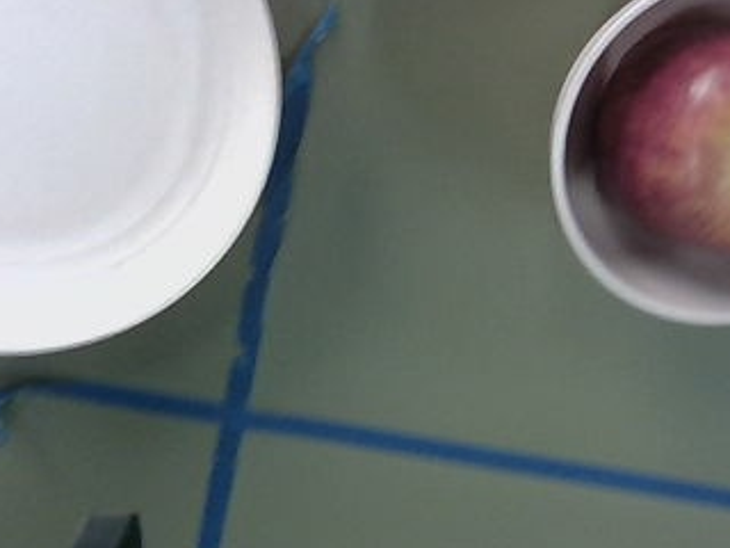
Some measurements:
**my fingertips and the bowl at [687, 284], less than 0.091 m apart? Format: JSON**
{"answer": false}

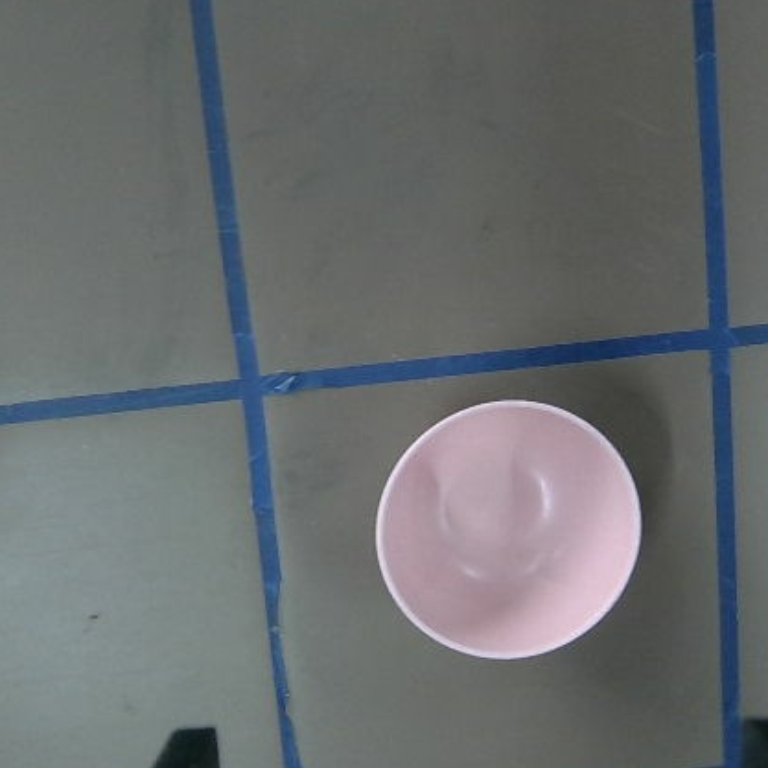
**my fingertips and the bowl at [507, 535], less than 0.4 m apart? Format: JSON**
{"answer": true}

